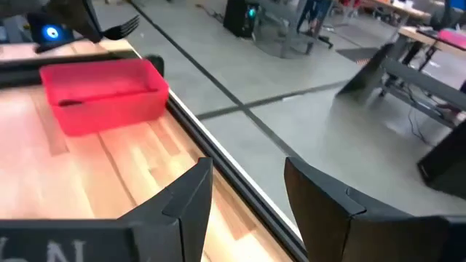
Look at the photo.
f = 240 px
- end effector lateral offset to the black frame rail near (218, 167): Left 3.3 cm.
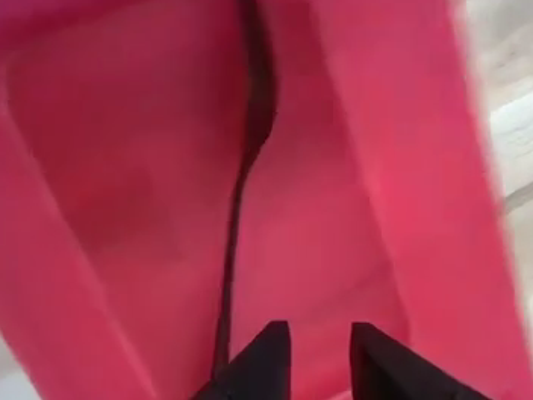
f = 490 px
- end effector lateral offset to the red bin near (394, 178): Right 3.6 cm.
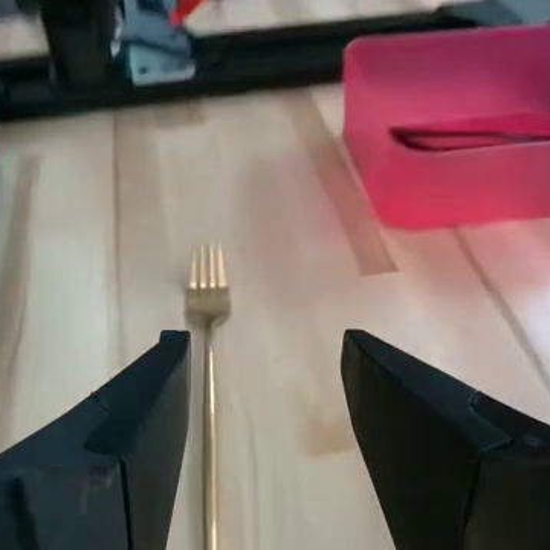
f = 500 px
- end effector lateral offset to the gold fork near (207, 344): Left 2.4 cm.
